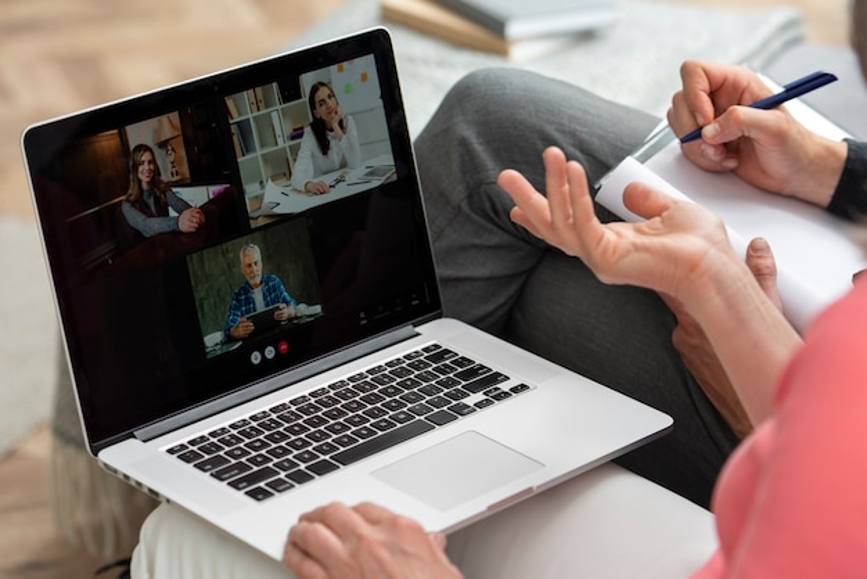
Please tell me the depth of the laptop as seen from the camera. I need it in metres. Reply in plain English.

In camera coordinates, the laptop has a depth of 1.43 m.

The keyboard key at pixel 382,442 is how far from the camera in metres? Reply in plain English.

Along the camera's viewing axis, the keyboard key at pixel 382,442 is 1.35 m out.

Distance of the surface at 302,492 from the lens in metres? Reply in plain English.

In this image, the depth of the surface at 302,492 is roughly 1.31 m.

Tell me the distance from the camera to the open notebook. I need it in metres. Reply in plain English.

Looking through the camera, the open notebook is about 1.44 m away.

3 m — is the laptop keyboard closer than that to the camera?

Yes

